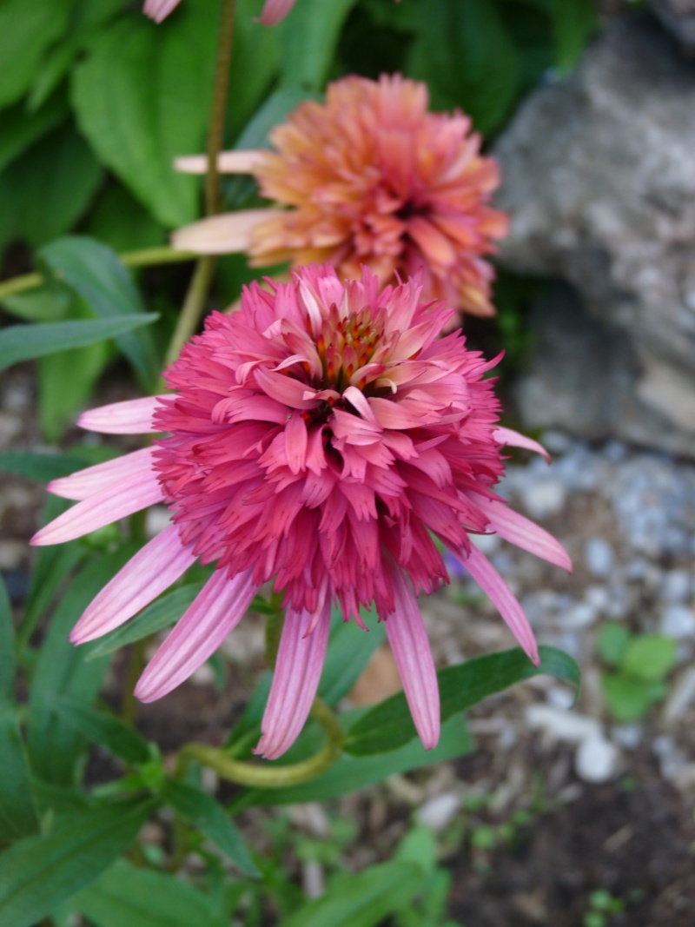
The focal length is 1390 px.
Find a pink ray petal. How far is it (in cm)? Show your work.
Location: (413, 658)
Opposite edges: (394, 566), (432, 747)
Size in the image = √((432 - 394)² + (747 - 566)²) = 185 px
Physical size ≈ 3.2 cm
Depth = focal length × physical size / size in the image = 1390 × 3.2 / 185 = 24.0 cm
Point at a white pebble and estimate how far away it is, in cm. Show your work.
Location: (563, 723)
Opposite edges: (526, 713), (601, 734)
Size in the image = √((601 - 526)² + (734 - 713)²) = 78 px
Physical size ≈ 2.8 cm
Depth = focal length × physical size / size in the image = 1390 × 2.8 / 78 = 49.9 cm
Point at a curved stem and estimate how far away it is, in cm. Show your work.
Location: (274, 772)
Opposite edges: (182, 766), (338, 746)
Size in the image = √((338 - 182)² + (766 - 746)²) = 157 px
Physical size ≈ 3.1 cm
Depth = focal length × physical size / size in the image = 1390 × 3.1 / 157 = 27.4 cm
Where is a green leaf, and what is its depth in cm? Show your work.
Location: (66, 675)
Opposite edges: (43, 778), (94, 556)
Size in the image = √((94 - 43)² + (778 - 556)²) = 228 px
Physical size ≈ 5.3 cm
Depth = focal length × physical size / size in the image = 1390 × 5.3 / 228 = 32.3 cm
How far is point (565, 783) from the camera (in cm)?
48.4
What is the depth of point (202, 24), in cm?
54.0
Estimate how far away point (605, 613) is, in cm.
53.7
